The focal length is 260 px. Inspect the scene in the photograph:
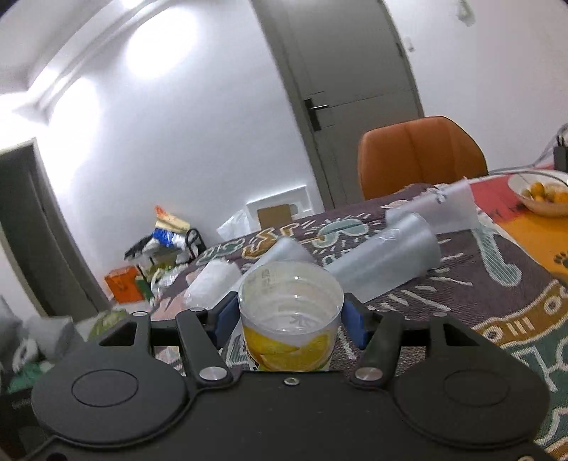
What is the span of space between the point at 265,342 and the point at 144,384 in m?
0.067

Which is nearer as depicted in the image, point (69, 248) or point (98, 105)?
point (98, 105)

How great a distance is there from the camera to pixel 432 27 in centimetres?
90.2

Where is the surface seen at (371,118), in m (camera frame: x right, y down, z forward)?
(0.528, -0.777, 1.590)

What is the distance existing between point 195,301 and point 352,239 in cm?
29.2

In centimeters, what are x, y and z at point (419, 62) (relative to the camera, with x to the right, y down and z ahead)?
(79.5, -107.9, 125.5)

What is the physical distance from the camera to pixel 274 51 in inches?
57.32

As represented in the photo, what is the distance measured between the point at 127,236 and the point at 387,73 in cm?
250.6

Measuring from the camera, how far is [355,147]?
168.0 cm

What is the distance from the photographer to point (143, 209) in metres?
2.009

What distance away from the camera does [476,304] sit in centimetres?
23.8

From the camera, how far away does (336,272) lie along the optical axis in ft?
1.021

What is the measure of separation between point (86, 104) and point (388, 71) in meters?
2.504

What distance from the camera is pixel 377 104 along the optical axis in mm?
1544

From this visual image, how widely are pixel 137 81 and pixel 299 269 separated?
2253 mm

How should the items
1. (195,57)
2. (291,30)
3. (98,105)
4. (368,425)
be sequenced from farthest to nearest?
(98,105) > (195,57) > (291,30) > (368,425)

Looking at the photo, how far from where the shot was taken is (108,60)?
58.11 inches

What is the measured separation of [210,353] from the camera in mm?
66

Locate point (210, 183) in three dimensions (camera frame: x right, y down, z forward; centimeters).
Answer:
(-59.9, -38.6, 187.7)

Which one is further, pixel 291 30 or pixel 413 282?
pixel 291 30

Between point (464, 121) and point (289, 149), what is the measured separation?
112.9cm

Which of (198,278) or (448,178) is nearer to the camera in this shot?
(198,278)

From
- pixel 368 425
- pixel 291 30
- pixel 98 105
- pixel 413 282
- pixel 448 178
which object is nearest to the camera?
pixel 368 425
